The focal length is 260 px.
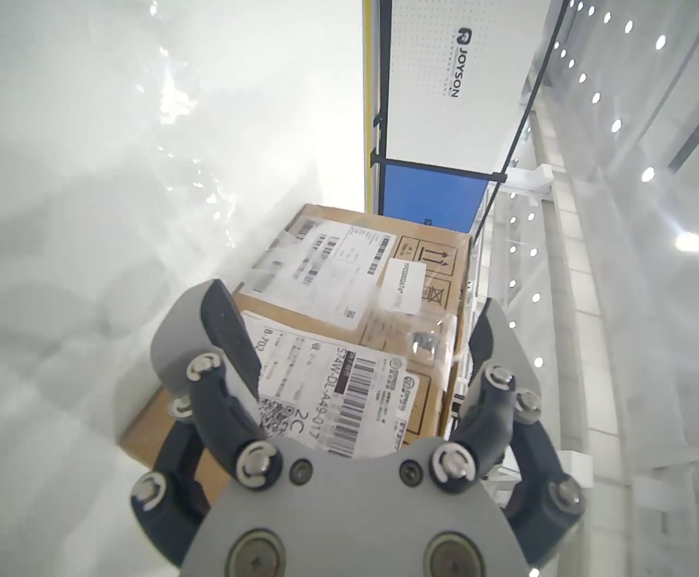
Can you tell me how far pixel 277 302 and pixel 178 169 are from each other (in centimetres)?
10.1

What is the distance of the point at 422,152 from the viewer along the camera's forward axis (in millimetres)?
2202

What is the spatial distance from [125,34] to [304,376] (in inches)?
7.13

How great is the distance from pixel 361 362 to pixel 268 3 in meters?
0.236

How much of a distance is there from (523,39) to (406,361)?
2253 millimetres

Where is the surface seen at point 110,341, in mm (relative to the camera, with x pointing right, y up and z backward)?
(-121, -26, -121)

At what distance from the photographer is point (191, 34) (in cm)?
11.8

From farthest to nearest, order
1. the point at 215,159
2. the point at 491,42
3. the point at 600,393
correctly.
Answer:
the point at 600,393
the point at 491,42
the point at 215,159

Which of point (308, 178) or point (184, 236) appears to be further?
point (308, 178)

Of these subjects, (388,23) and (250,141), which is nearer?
(250,141)

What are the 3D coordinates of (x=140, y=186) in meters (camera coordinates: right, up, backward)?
(-0.102, 0.048, -0.118)

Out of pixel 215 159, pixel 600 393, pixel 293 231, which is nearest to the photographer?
pixel 215 159

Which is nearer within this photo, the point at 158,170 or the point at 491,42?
the point at 158,170

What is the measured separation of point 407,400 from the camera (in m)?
0.151

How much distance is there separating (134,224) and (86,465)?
0.410ft

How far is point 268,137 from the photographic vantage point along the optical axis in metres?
0.191

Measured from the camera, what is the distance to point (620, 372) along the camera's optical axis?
20.683ft

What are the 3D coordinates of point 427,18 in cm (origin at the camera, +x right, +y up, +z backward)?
(44.8, 172.4, -155.4)

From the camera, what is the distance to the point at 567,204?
8.421m

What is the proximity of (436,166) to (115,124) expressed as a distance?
2.491 metres

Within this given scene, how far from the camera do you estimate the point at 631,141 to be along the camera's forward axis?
22.020ft

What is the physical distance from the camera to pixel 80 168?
94mm

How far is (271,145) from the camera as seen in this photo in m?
0.196
